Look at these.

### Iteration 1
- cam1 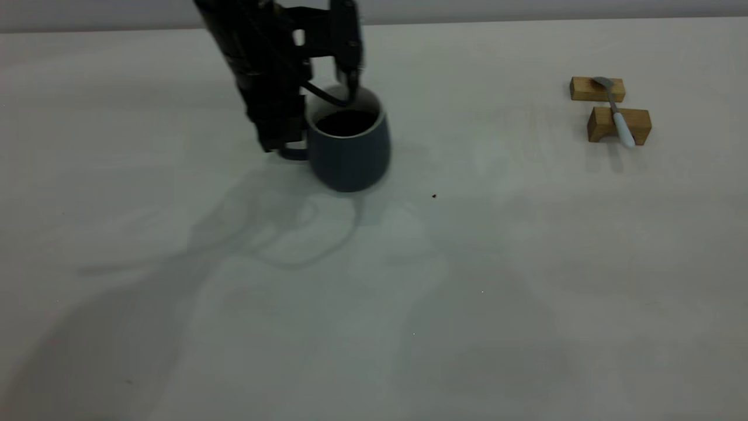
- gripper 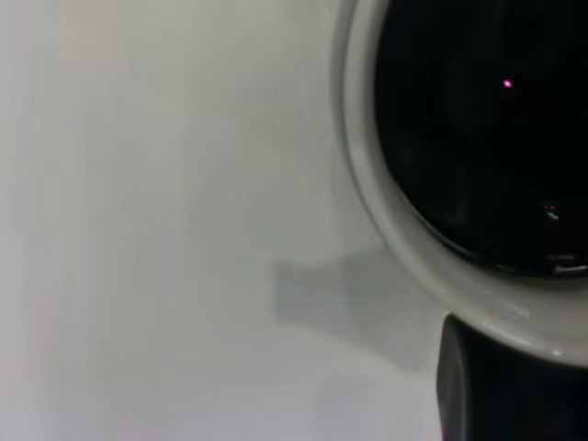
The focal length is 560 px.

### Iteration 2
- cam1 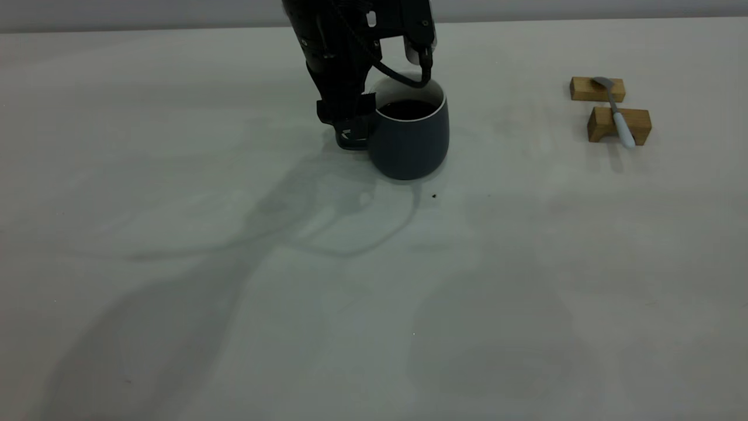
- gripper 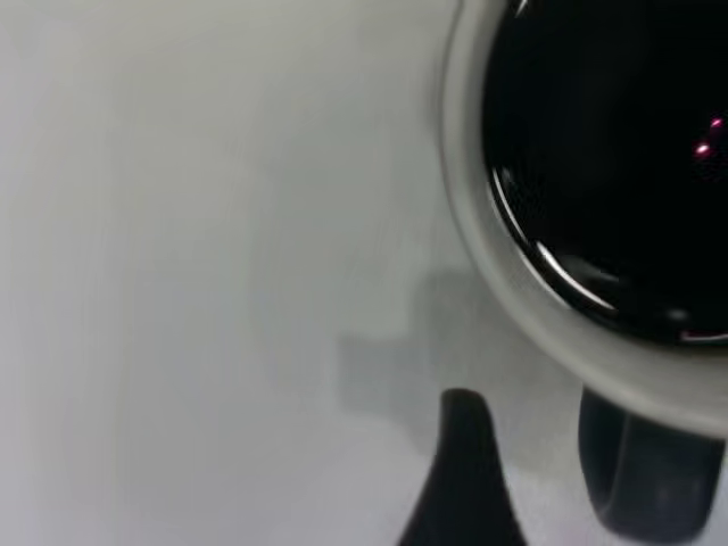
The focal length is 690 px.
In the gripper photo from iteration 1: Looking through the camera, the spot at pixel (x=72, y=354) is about twenty-six centimetres away.
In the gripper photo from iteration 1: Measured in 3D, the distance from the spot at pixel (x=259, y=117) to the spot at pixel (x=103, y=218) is eight centimetres.
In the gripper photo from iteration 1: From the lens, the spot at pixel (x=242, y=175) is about twenty-one centimetres away.
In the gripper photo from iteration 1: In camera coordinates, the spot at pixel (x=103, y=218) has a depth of twenty-four centimetres.
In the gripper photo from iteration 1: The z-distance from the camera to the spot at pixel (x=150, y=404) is twenty-five centimetres.
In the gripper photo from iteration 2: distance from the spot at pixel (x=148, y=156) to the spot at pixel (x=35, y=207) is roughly five centimetres
